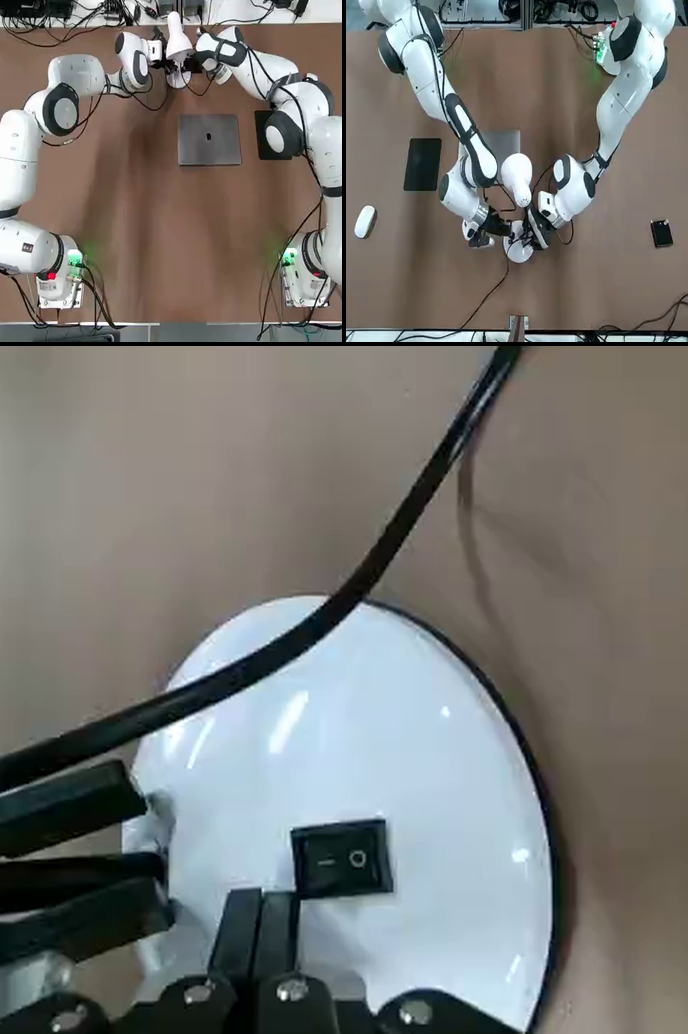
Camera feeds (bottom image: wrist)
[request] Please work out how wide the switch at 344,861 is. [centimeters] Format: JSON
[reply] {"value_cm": 1.7}
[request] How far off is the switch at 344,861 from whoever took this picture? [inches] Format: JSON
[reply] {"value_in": 6.9}
